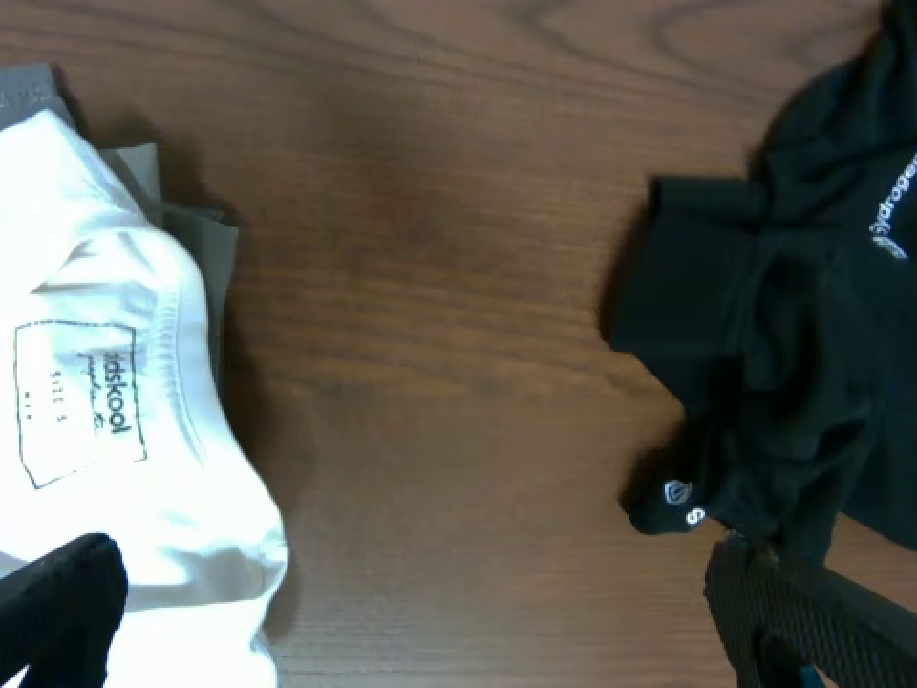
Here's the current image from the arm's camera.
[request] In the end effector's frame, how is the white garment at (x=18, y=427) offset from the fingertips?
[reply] left by 13.6 cm, then down by 4.5 cm, then forward by 10.5 cm
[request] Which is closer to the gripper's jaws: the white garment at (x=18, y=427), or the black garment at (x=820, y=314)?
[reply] the white garment
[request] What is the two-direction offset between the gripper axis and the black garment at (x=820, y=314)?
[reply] right by 19.5 cm, then down by 4.6 cm
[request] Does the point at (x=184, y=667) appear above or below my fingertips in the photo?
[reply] below
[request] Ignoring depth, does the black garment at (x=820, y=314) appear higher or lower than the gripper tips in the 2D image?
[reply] higher
